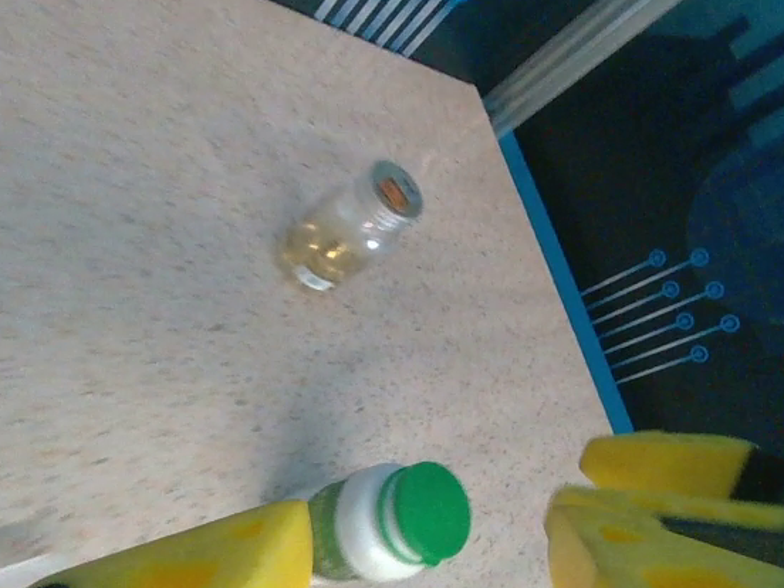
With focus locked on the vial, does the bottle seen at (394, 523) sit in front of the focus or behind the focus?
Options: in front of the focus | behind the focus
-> in front of the focus
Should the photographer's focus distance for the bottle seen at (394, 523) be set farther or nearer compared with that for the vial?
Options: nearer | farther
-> nearer
